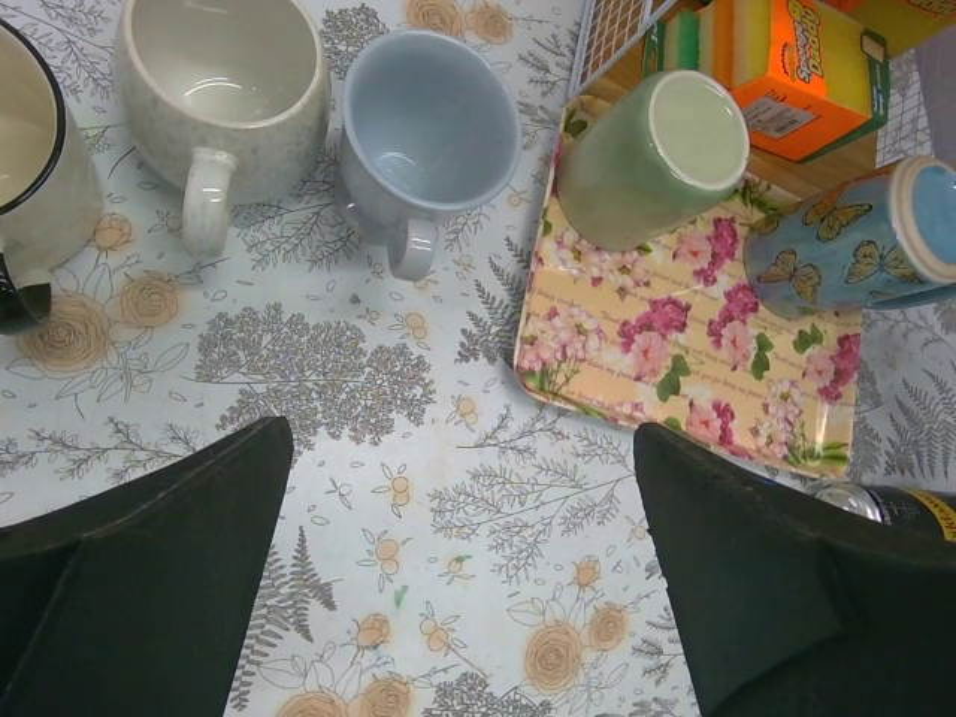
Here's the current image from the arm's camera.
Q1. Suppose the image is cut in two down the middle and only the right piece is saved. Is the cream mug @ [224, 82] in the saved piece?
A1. no

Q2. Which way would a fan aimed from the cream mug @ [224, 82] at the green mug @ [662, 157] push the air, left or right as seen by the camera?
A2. right

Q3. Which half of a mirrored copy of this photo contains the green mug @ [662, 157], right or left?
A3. left

